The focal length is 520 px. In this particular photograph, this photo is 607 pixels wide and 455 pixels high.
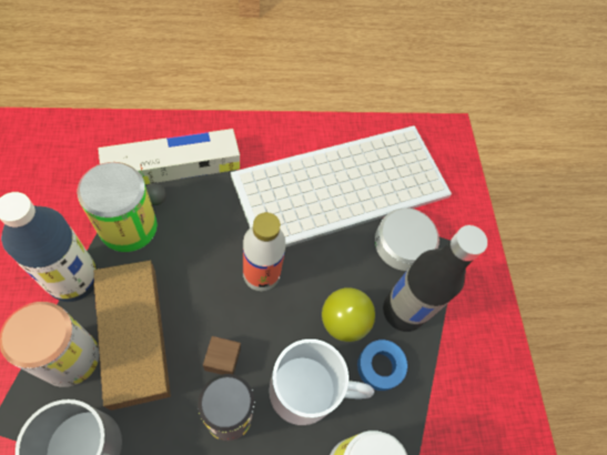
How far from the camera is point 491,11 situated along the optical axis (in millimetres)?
2119

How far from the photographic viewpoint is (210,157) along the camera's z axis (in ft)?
2.379

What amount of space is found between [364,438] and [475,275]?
1.066 ft

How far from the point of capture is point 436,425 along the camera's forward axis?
63.8 cm

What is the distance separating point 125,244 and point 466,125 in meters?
0.559

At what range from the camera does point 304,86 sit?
6.035 ft

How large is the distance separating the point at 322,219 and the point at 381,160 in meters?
0.140

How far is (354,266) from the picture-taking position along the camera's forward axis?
0.718m

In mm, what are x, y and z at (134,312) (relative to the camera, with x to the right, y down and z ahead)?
(-198, 100, 621)

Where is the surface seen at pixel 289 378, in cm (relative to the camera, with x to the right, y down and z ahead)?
(-1.7, 18.6, 64.0)

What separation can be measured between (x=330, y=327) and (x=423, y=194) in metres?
0.259

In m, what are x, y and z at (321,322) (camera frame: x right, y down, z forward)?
(0.023, 0.124, 0.679)

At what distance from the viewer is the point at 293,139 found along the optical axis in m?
0.800

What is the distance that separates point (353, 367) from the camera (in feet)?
2.159

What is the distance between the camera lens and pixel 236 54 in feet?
6.125

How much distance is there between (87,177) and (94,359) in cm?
21.1

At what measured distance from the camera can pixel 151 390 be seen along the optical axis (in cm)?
58.6
